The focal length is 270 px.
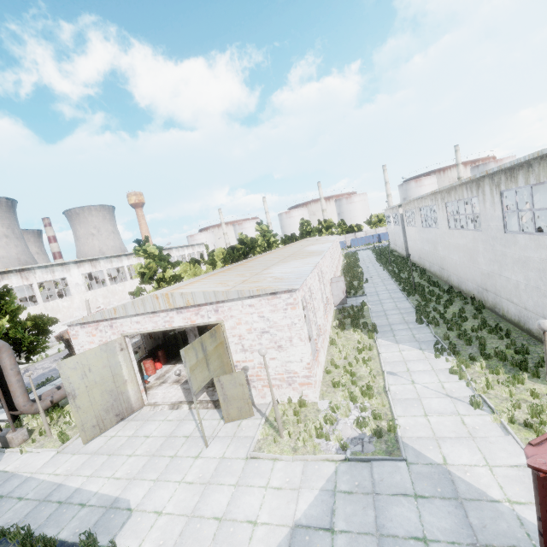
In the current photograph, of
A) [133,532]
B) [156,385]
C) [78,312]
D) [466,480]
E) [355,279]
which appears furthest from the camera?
[78,312]

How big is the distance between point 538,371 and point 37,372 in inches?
1356

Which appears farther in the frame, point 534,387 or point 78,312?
point 78,312

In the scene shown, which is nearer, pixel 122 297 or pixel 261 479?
pixel 261 479

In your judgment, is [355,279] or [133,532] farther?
[355,279]

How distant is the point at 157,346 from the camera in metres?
20.2

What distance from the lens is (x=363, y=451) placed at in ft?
28.1

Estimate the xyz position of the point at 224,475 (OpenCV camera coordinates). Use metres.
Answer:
(-1.59, 6.52, 8.83)

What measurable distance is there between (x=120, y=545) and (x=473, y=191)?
21.8 meters

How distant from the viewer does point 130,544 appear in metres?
7.26

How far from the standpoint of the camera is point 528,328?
42.8 feet

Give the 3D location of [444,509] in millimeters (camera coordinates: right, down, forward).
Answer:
(4053, 5589, 6469)

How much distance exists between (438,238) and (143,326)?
2429cm

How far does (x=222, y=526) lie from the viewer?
23.7 ft

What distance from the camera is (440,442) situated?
8.31 meters

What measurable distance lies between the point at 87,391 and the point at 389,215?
5148 cm

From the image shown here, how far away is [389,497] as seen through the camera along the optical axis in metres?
7.04

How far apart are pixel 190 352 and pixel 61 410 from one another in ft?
39.0

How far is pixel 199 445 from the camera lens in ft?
34.3

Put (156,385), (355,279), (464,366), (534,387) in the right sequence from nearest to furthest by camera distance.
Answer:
(534,387) < (464,366) < (156,385) < (355,279)

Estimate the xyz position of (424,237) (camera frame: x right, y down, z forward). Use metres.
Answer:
(15.84, -3.81, 28.72)

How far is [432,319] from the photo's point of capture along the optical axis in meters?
17.4

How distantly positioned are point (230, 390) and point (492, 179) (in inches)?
637
